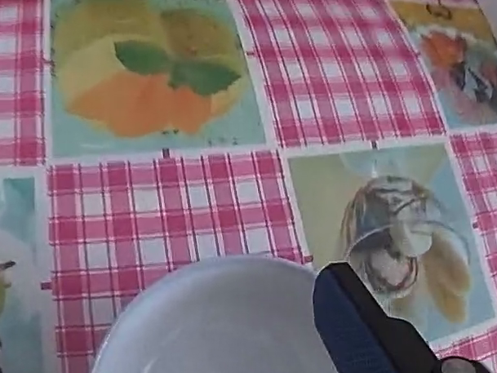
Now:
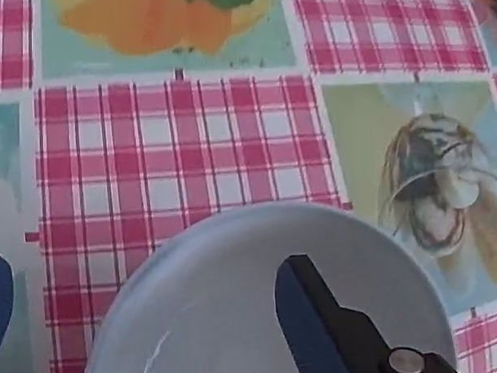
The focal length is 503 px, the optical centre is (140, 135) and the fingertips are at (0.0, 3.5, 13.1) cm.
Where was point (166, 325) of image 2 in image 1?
[152, 353]
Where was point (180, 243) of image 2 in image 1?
[161, 287]
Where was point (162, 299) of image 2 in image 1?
[148, 333]
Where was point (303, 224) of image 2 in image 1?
[267, 274]
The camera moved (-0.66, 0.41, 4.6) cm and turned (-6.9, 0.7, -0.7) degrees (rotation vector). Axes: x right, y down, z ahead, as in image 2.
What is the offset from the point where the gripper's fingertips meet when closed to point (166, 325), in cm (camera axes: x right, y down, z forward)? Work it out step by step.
Match in image 1: (152, 353)
Lens distortion: too large to triangulate
Estimated depth ≈ 14.1 cm
Right of the camera ≈ 0.8 cm
Down from the camera ≈ 5.6 cm
From the fingertips = (right, down, depth) - fingertips = (0.8, 5.6, 14.1) - (0.0, 3.5, 13.1) = (0.8, 2.1, 1.0) cm
Between the fingers? no
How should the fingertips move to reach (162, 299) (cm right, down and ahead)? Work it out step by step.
Match in image 1: (148, 333)
Lens distortion: too large to triangulate
Estimated depth ≈ 13.5 cm
Right of the camera ≈ 0.6 cm
Down from the camera ≈ 4.6 cm
From the fingertips = (right, down, depth) - fingertips = (0.6, 4.6, 13.5) - (0.0, 3.5, 13.1) = (0.6, 1.1, 0.4) cm
Between the fingers? maybe
